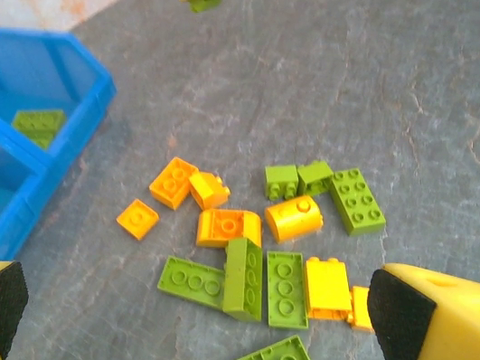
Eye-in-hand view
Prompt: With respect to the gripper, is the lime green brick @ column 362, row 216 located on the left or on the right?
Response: Right.

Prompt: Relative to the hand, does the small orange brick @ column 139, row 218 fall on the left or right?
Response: Left.

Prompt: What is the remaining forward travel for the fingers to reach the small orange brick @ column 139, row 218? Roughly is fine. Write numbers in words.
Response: Twenty-three centimetres.

